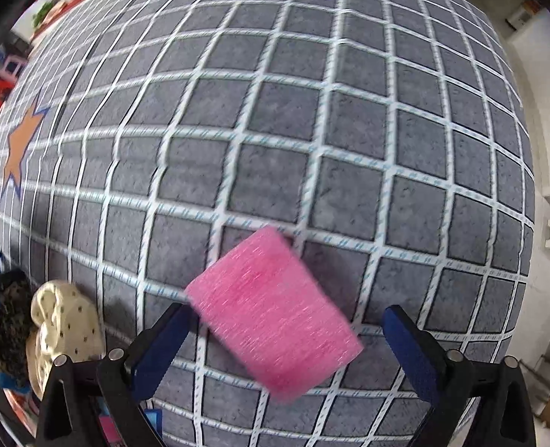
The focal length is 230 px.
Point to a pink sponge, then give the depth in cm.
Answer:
(273, 312), 9.9 cm

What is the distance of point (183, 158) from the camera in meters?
0.138

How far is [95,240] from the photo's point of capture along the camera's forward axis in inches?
5.71

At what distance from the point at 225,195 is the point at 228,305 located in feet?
0.208

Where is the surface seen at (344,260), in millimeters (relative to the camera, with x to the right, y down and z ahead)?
(39, 20, 124)

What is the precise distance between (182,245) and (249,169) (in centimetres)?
6.2

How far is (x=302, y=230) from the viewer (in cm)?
12.8

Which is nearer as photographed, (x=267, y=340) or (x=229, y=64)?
(x=267, y=340)

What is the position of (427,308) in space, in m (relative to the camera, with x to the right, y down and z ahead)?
(0.096, 0.052, 0.115)

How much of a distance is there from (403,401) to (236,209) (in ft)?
0.592

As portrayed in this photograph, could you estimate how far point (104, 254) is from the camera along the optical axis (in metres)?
0.143

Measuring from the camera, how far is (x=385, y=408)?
113mm

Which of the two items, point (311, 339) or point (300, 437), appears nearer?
point (311, 339)

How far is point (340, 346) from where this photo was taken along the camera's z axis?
0.095m

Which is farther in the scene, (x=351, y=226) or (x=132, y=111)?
(x=132, y=111)

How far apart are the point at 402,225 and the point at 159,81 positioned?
206 mm

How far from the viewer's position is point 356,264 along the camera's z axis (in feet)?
0.404

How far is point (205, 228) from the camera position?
0.134m

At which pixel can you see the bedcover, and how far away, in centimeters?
(320, 132), 12.9 centimeters
